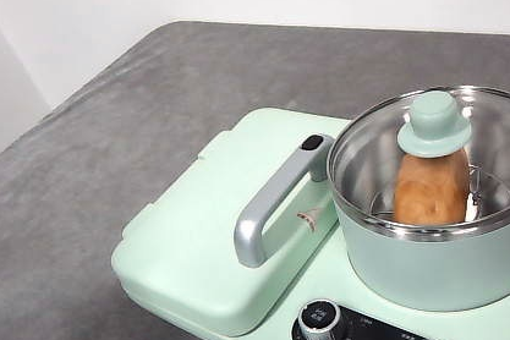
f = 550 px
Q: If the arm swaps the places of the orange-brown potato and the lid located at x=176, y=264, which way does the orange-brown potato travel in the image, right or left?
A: Left
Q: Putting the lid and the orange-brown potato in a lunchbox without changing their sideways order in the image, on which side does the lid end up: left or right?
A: Left
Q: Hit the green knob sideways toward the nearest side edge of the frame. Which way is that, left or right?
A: Right
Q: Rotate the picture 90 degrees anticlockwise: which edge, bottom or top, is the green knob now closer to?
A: Top
